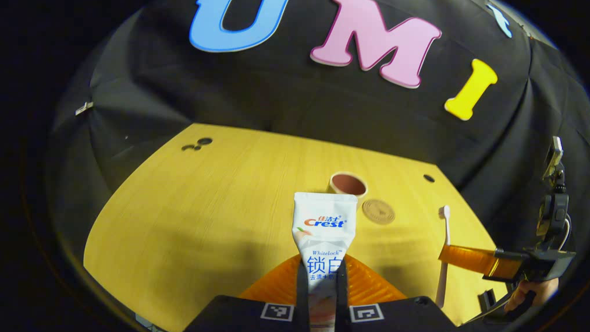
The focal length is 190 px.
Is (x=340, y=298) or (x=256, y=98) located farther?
(x=256, y=98)

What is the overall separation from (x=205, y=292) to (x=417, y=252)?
17.36 inches

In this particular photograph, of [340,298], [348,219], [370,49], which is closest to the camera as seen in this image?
[340,298]

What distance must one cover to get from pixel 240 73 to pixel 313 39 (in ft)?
0.826

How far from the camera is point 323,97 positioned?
1.831ft

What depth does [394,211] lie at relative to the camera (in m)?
0.429

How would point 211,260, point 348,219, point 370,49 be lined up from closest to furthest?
1. point 348,219
2. point 211,260
3. point 370,49

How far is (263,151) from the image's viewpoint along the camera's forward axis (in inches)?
23.51

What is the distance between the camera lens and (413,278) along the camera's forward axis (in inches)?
9.95

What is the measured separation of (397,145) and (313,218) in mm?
665

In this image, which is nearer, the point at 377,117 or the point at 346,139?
the point at 377,117

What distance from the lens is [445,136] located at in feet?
1.833

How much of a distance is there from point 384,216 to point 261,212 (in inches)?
11.73

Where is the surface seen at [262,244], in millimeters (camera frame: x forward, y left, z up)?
(313, 65, -161)

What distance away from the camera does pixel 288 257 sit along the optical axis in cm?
29.7

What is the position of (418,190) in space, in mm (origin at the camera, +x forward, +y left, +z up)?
(527, -414, -92)

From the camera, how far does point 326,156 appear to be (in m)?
0.624

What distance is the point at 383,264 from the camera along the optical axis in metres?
0.291

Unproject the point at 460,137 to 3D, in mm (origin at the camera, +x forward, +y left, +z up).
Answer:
(540, -676, 151)

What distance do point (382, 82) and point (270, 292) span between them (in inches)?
24.31

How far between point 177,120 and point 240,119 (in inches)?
11.55

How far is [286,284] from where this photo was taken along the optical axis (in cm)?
9.1

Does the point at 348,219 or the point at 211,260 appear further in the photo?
the point at 211,260
